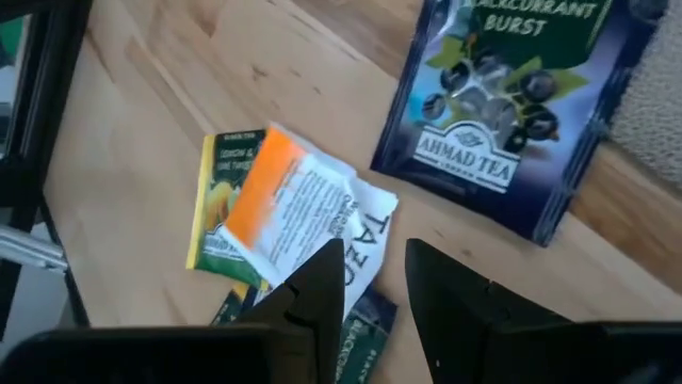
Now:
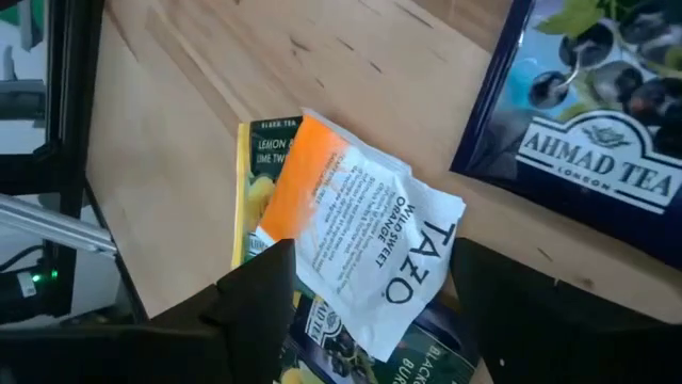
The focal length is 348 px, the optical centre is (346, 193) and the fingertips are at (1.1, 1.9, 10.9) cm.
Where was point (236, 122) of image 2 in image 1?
[201, 135]
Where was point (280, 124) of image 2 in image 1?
[241, 136]
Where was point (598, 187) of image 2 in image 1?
[466, 175]
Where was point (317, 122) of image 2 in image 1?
[280, 133]
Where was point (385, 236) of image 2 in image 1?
[333, 229]
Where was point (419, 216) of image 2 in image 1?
[361, 210]
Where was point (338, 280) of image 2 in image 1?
[291, 270]
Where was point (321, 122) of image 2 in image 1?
[283, 133]
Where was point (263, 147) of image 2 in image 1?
[225, 156]
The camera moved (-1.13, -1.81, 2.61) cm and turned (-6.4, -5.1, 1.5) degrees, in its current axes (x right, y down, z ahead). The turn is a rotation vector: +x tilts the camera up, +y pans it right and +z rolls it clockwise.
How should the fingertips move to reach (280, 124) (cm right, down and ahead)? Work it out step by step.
Match in image 1: (241, 136)
Lens distortion: small
With the camera's turn undone = (241, 136) rotated by (6.4, 5.1, -1.5) degrees = (270, 99)
Shift in y = 99 − 124 = -25 px
Pixels from centre = 99 − 193 = -94 px
Depth = (focal length × move down − pixels from centre × move ahead) ÷ shift = (348 × (-1.81) − (-94) × 2.61) ÷ (-25) = (-629.88 − (-245.34)) ÷ (-25) = -384.54 ÷ (-25) = 15.4 cm
Right of the camera = (x − centre x) × depth ÷ focal length = (280 − 346) × 15.4 ÷ 348 = -2.9 cm
Down from the camera = (y − centre y) × depth ÷ focal length = (124 − 193) × 15.4 ÷ 348 = -3.1 cm
From the fingertips = (right, down, depth) − fingertips = (-2.9, -3.1, 15.4) − (1.1, 1.9, 10.9) = (-4.0, -5.0, 4.5) cm
If I closed now, would that point be between the fingertips? no
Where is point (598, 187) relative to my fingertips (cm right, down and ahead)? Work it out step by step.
Match in image 1: (466, 175)
Lens distortion: small
With the camera's turn undone = (466, 175) rotated by (6.4, 5.1, -1.5) degrees = (503, 131)
Shift in x = 503 − 598 = -95 px
Pixels from centre = 503 − 346 = 157 px
Depth = (focal length × move right − pixels from centre × move ahead) ÷ shift = (348 × (-1.13) − 157 × 2.61) ÷ (-95) = (-393.24 − 409.77) ÷ (-95) = -803.01 ÷ (-95) = 8.5 cm
Right of the camera = (x − centre x) × depth ÷ focal length = (598 − 346) × 8.5 ÷ 348 = 6.2 cm
Down from the camera = (y − centre y) × depth ÷ focal length = (187 − 193) × 8.5 ÷ 348 = -0.1 cm
From the fingertips = (right, down, depth) − fingertips = (6.2, -0.1, 8.5) − (1.1, 1.9, 10.9) = (5.1, -2.0, -2.4) cm
If I closed now, would that point be between the fingertips? no
